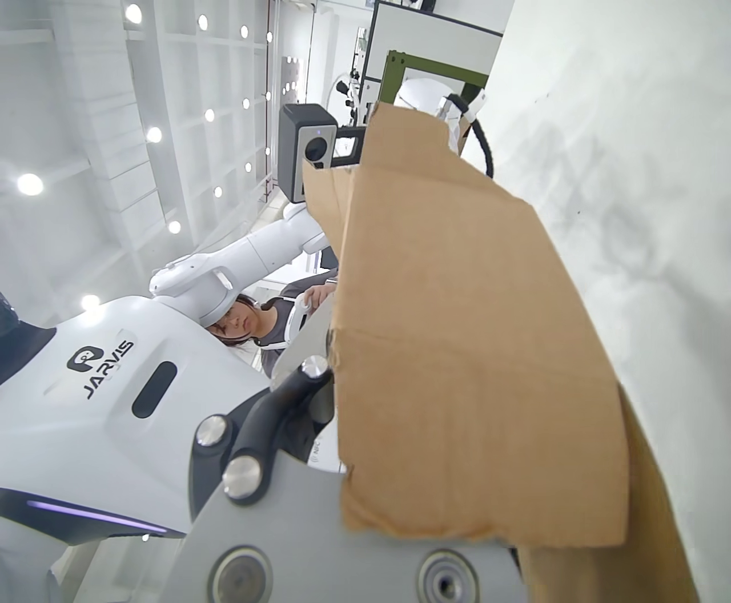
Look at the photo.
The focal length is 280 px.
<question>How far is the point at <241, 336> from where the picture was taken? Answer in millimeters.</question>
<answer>approx. 930 mm</answer>
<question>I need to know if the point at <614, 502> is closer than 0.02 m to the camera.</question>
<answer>no</answer>
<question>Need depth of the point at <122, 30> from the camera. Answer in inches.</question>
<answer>approx. 137.3 in</answer>
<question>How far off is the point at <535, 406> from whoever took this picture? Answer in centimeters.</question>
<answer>approx. 5.8 cm</answer>
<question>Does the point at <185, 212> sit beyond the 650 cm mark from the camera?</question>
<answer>no</answer>
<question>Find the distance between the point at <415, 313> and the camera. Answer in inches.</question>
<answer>approx. 2.5 in</answer>
